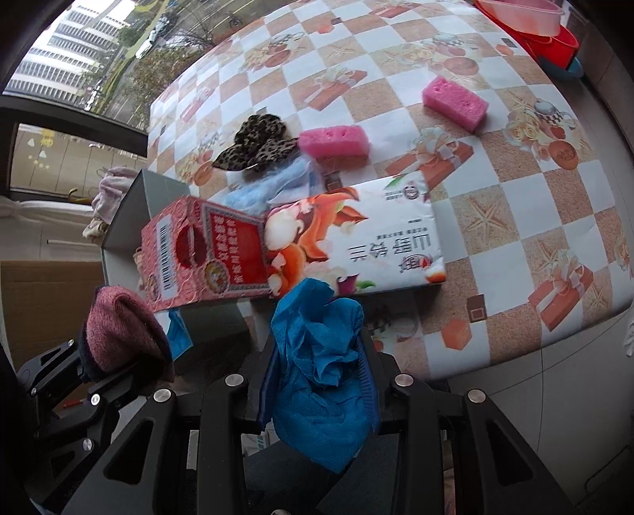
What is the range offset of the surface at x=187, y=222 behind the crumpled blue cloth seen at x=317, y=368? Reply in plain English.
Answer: Relative to the crumpled blue cloth seen at x=317, y=368, the surface at x=187, y=222 is further back by 2.2 inches.
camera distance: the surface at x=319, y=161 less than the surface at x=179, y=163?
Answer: Yes
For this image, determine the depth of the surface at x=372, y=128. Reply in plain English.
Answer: The surface at x=372, y=128 appears at a camera distance of 9.8 inches.
